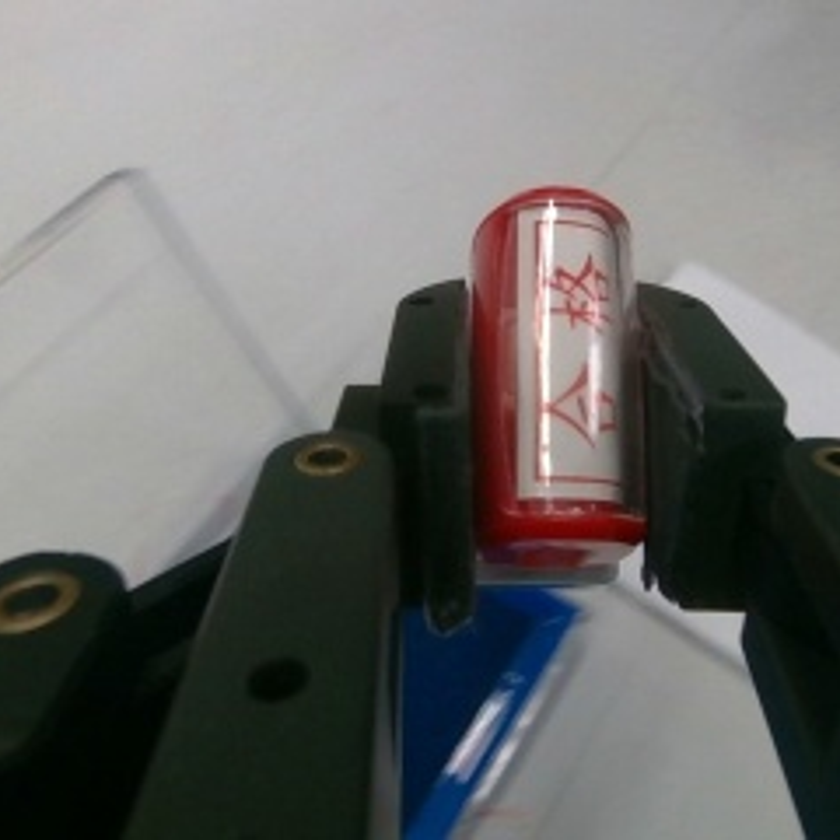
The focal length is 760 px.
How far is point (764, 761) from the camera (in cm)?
18.2
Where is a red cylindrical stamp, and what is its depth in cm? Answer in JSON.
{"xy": [558, 407], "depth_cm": 9.7}
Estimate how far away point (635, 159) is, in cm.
28.6
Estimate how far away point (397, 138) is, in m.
0.283
